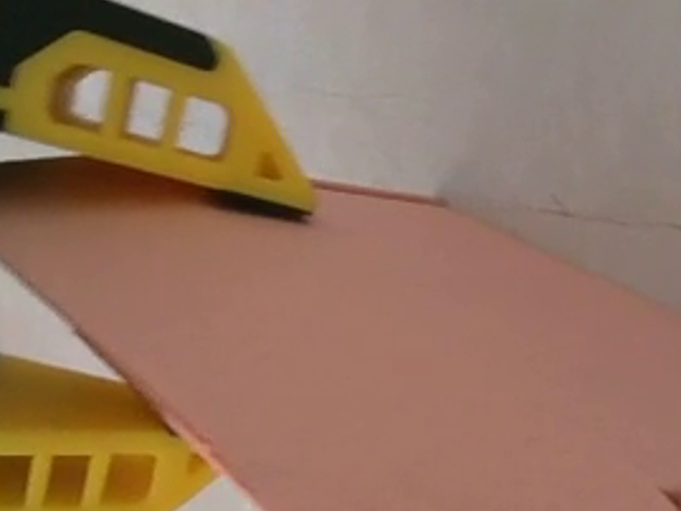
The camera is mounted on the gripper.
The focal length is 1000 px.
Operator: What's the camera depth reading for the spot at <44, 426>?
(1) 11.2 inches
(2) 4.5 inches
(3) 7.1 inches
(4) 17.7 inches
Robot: 3
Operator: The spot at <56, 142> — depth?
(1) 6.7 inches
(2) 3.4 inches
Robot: 1
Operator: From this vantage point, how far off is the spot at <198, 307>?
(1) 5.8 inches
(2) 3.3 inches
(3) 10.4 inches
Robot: 1
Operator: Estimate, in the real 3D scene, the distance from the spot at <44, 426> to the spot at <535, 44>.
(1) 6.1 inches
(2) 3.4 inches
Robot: 1
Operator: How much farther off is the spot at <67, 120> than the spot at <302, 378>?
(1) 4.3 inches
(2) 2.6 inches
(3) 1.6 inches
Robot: 3
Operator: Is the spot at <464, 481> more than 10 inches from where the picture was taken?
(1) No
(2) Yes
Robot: 1
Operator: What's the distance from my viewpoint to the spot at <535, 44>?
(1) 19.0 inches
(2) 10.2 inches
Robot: 2
